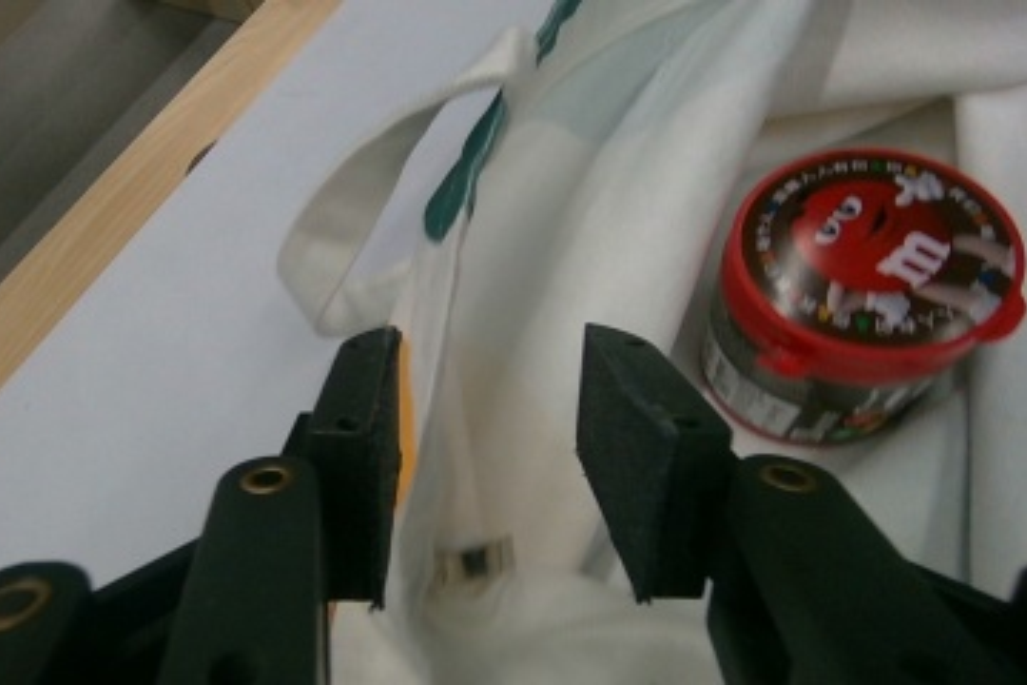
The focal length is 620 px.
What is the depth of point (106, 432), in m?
0.287
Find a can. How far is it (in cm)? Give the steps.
Position in the image: (865, 286)
Edge pixels: (766, 176), (922, 391)
Size in pixels = √((922 − 766)² + (391 − 176)²) = 266 px
Actual size ≈ 6.9 cm
Distance from the camera = focal length × actual size ÷ size in pixels = 620 × 6.9 ÷ 266 = 16.1 cm
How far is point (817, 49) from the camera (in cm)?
20.2
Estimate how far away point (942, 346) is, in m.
0.142
